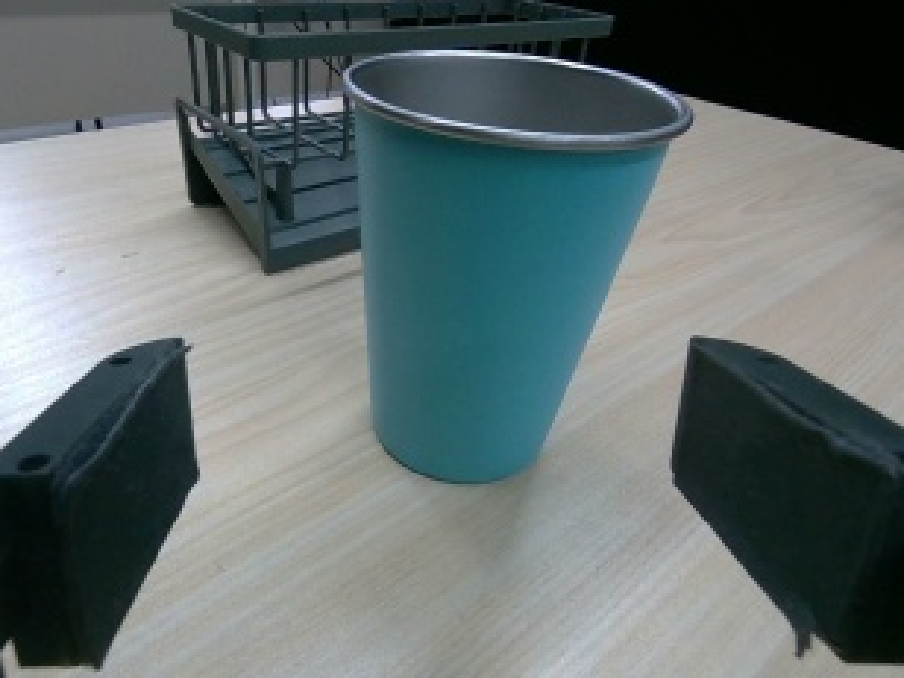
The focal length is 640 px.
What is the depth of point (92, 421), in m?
0.074
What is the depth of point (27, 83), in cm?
145.5
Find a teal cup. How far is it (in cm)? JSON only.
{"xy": [512, 142], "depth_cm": 12.4}
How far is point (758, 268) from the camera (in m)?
0.340
